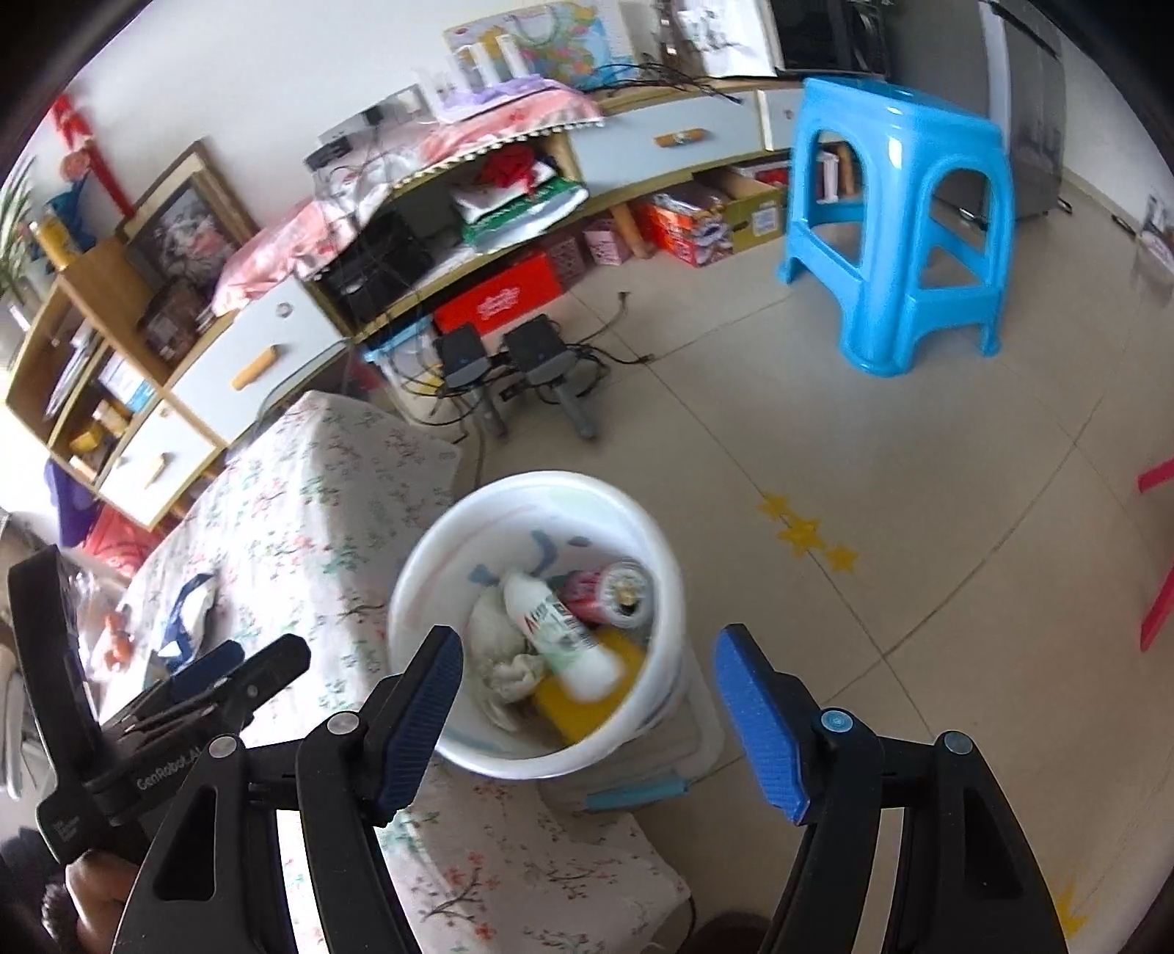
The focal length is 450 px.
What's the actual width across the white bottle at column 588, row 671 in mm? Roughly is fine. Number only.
36

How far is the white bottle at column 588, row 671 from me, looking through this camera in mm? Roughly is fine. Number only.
296

